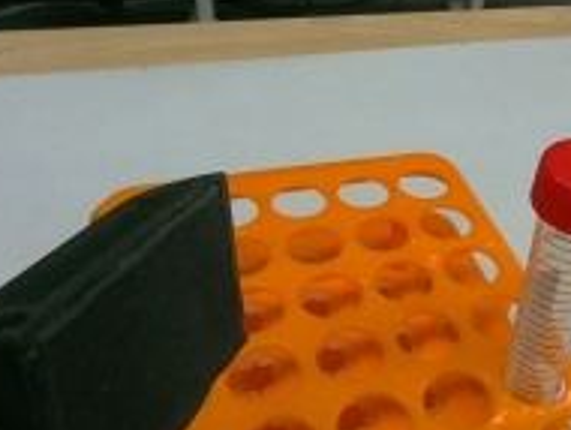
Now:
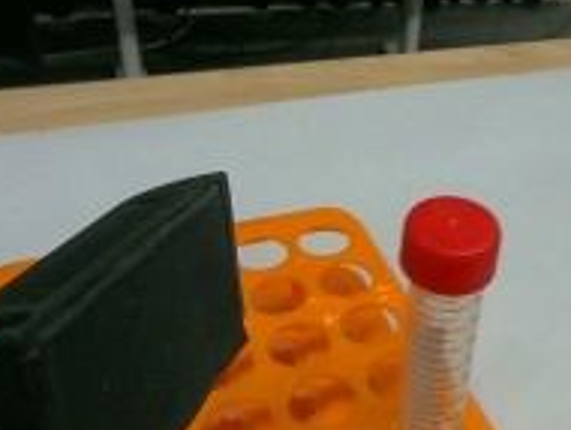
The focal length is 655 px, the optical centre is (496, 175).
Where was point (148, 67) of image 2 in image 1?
[220, 16]
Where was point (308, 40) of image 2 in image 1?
out of view
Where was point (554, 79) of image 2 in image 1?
out of view
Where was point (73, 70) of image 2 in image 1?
[150, 16]
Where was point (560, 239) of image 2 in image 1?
out of view
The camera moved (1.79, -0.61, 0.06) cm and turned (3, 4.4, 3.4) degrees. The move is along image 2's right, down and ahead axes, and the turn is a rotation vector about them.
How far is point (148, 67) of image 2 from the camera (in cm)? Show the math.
In image 1: (220, 16)
Lens distortion: small
With the camera's turn undone = (220, 16) rotated by (-3, -4.4, -3.4) degrees = (154, 65)
Parallax in x = 154 − 148 = 6 px, too small to triangulate
Estimated depth ≈ 172.1 cm
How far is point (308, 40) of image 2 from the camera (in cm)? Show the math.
In image 1: out of view, so can't triangulate
Estimated depth ≈ 203.3 cm
